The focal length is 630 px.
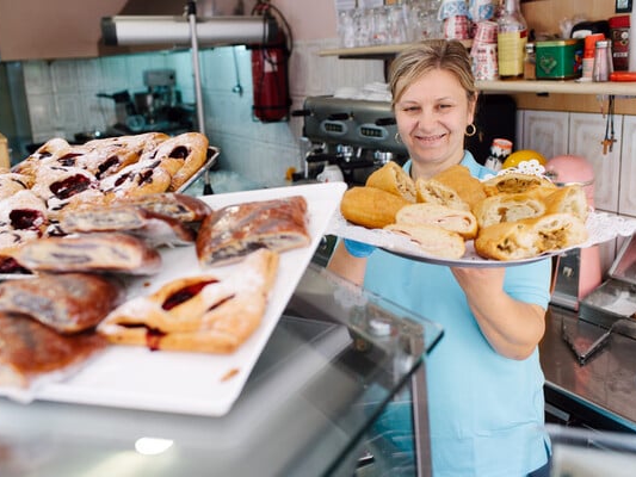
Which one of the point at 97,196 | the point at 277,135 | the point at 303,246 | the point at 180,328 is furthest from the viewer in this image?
the point at 277,135

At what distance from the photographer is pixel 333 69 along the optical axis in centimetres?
299

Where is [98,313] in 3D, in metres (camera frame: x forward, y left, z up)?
(0.52, 0.18, -0.06)

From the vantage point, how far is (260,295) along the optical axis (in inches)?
20.6

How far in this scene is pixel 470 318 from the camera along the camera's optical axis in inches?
42.8

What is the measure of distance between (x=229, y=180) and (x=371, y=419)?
356 cm

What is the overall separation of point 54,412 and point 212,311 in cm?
18

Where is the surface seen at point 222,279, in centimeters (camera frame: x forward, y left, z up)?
(57, 9, -4)

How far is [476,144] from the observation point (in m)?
2.02

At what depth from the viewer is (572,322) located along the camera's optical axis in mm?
1741

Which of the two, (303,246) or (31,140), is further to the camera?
(31,140)

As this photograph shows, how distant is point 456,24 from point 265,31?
4.63 feet

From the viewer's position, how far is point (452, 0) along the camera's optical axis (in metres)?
1.91

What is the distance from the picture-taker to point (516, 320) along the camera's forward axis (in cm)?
99

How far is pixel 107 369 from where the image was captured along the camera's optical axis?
0.49 metres

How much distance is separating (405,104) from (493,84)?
59 centimetres

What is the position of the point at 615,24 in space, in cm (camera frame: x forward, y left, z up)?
(163, -77, 55)

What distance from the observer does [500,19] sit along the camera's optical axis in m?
1.82

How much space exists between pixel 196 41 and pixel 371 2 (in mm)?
777

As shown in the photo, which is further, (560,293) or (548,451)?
(560,293)

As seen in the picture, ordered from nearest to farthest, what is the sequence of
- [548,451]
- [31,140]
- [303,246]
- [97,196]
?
1. [303,246]
2. [97,196]
3. [548,451]
4. [31,140]

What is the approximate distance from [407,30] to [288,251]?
177 cm

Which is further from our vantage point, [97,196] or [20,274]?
[97,196]
